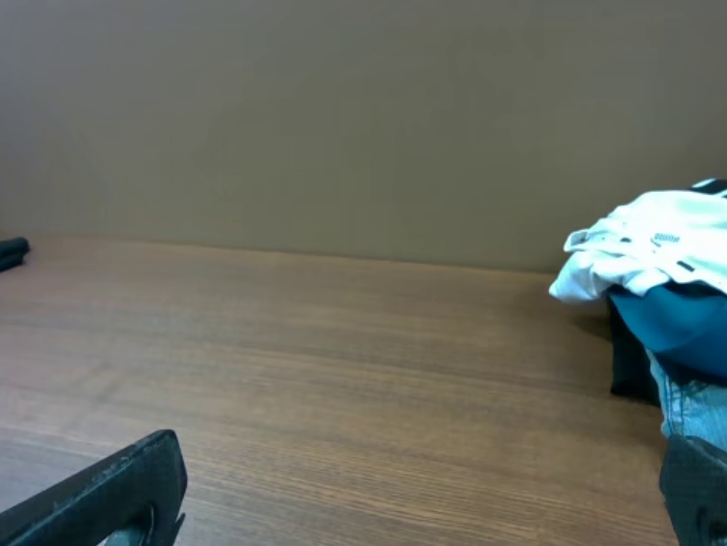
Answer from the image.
**Identify whether the white garment at column 686, row 236 is left or right of the gripper in the image.
A: right
B: left**
A: right

**What's the distance from the claw tips to the blue garment at column 703, row 328?
A: 0.283 metres
B: 0.736 metres
C: 0.456 metres**
A: 0.283 metres

**After going 0.12 metres forward, am I still short of the white garment at column 686, row 236?
A: No
B: Yes**
B: Yes

